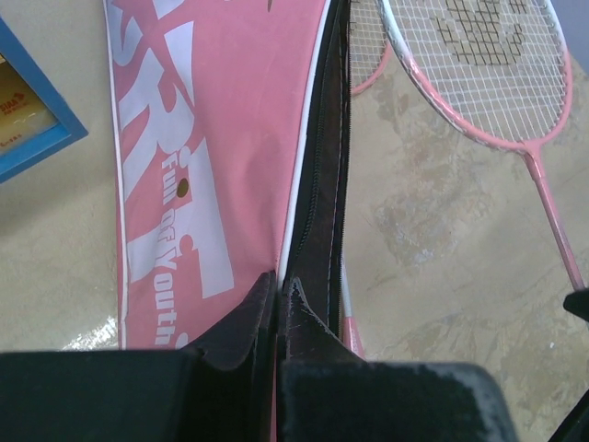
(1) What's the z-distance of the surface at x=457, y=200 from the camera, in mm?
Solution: Around 391 millimeters.
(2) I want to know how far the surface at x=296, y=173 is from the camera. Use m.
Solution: Around 0.144 meters.
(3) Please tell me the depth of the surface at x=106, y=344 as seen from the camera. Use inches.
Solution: Around 11.2 inches.
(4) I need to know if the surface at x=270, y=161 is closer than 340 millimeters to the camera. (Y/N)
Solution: Y.
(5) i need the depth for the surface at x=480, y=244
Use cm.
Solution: Around 38.8 centimeters.
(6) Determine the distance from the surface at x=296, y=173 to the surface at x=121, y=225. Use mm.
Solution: Around 214 millimeters.
